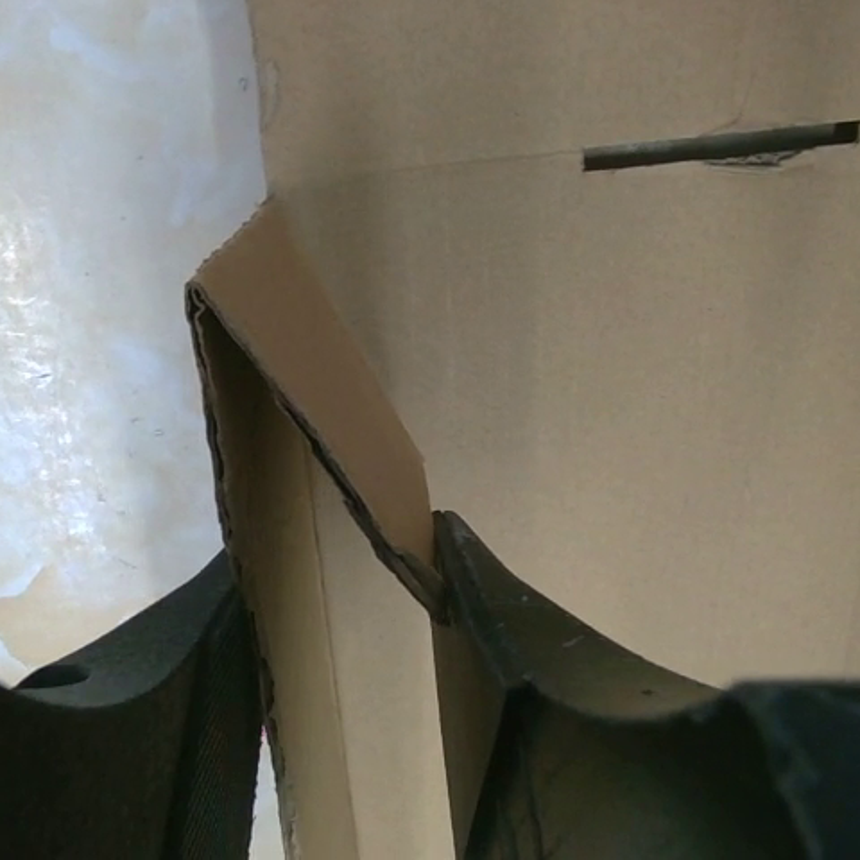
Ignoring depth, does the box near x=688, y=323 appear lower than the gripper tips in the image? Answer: No.
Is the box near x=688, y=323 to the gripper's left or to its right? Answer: The box near x=688, y=323? right.
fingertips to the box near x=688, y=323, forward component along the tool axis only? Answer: Estimated 2.0 in.
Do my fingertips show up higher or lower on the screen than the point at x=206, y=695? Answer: The fingertips are higher in the image.
